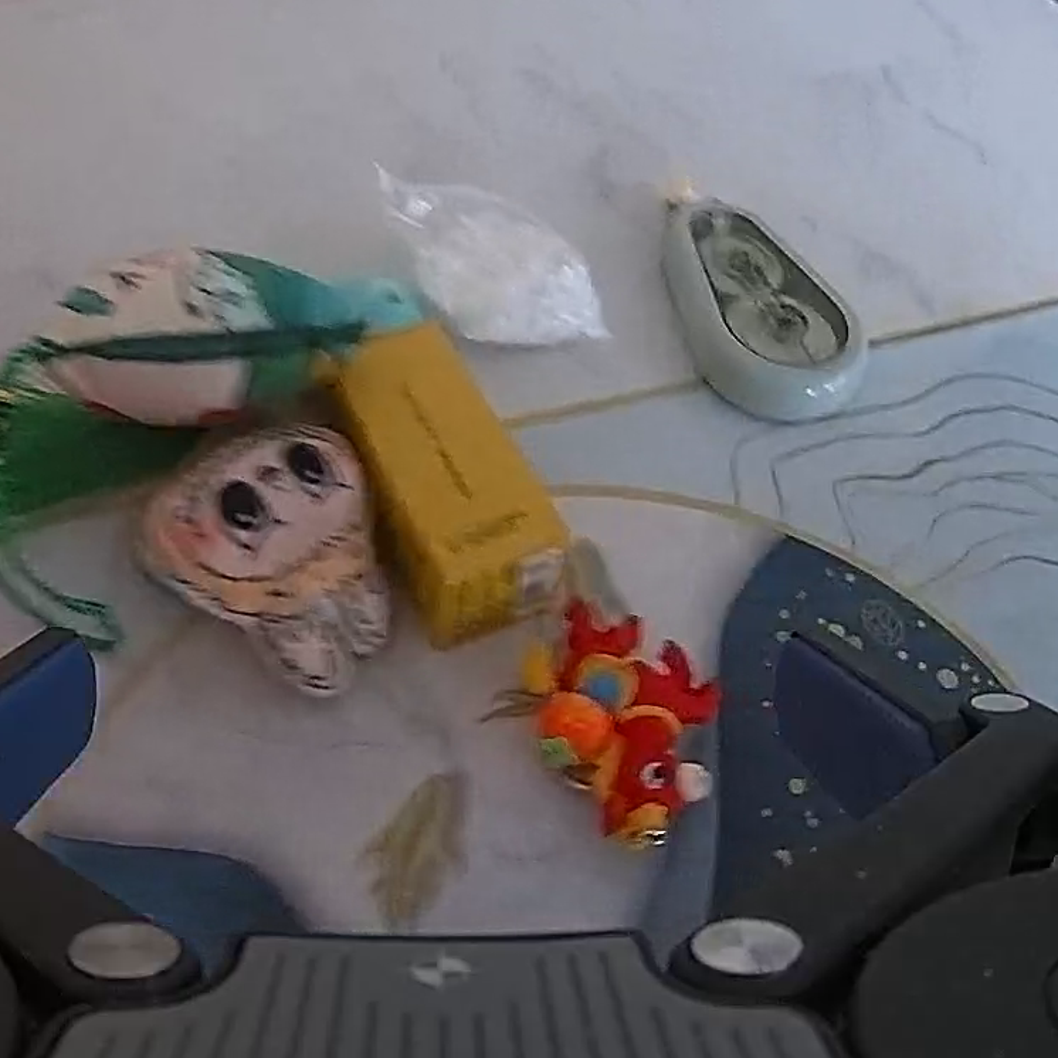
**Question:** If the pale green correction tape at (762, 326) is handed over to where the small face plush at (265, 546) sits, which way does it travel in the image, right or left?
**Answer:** left

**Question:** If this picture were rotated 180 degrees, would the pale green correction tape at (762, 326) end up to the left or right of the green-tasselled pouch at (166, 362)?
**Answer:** left

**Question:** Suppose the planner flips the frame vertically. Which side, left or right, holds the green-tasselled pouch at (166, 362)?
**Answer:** left

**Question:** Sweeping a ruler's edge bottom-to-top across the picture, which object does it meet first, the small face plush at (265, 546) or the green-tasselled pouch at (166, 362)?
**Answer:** the small face plush

